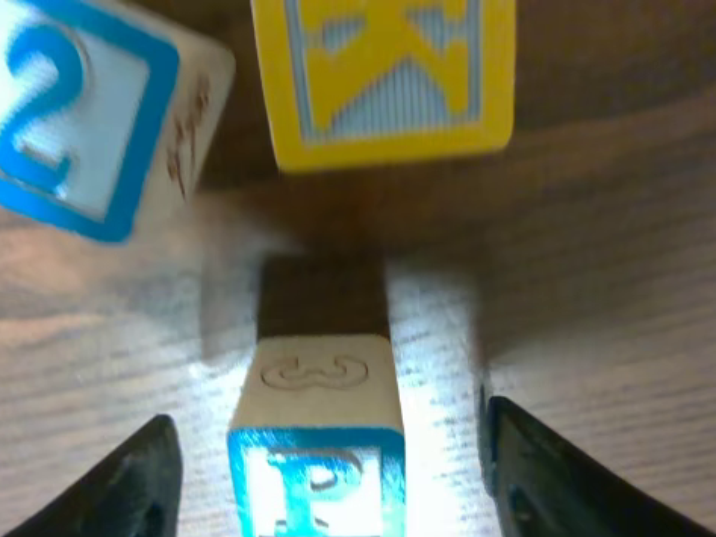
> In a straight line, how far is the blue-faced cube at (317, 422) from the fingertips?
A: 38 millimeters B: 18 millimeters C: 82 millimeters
B: 18 millimeters
